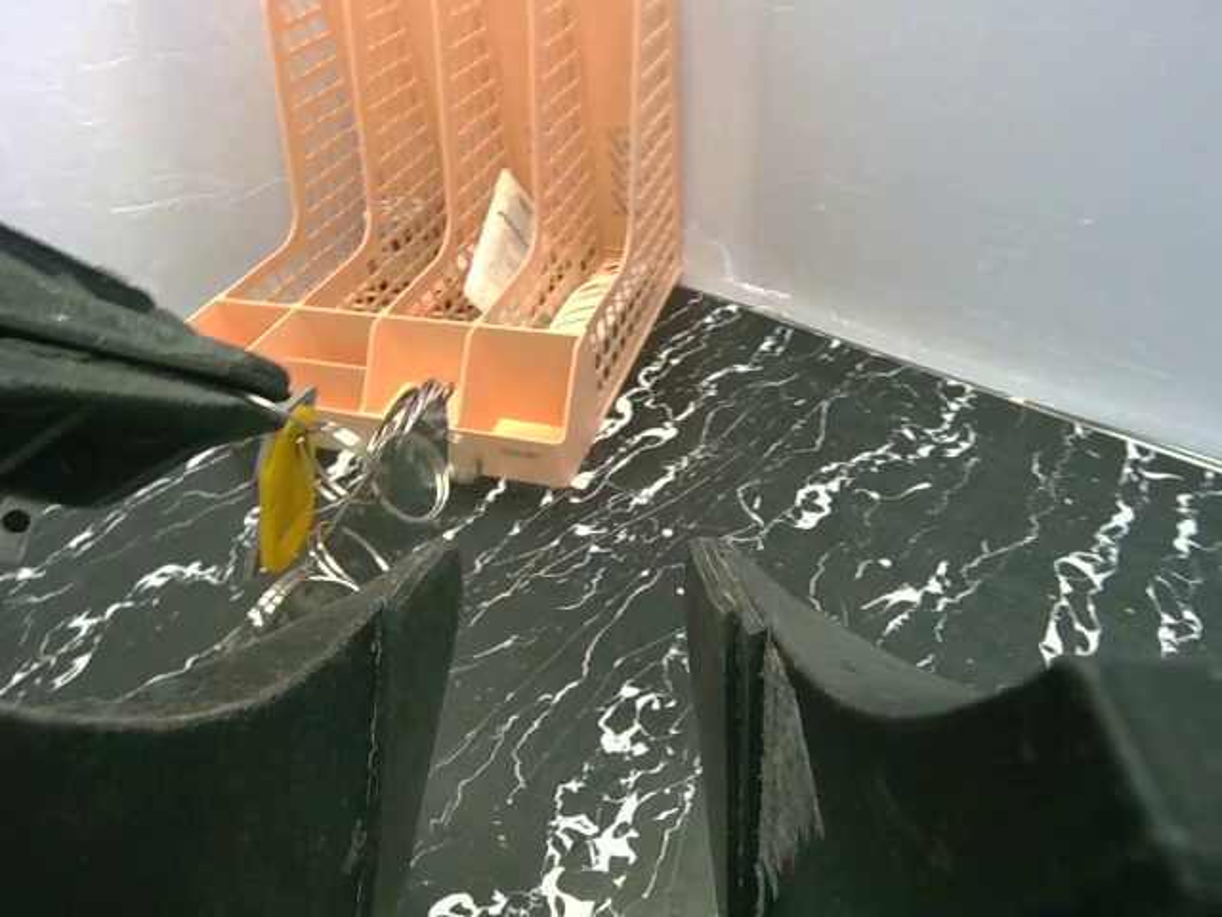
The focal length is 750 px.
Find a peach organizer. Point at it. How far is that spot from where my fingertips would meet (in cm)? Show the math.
Where the fingertips would meet: pixel (571, 550), depth ≈ 14.9 cm
Peach organizer: pixel (413, 100), depth ≈ 67.8 cm
Ahead = object depth - fingertip depth = 67.8 - 14.9 = 52.9 cm
Right of the fingertips ≈ -17.3 cm
Down from the fingertips ≈ -34.9 cm
Total distance = √(ahead² + right² + down²) = √(52.9² + (-17.3)² + (-34.9)²) = 65.7 cm
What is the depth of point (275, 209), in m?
0.741
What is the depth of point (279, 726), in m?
0.063
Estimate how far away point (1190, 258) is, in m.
0.464
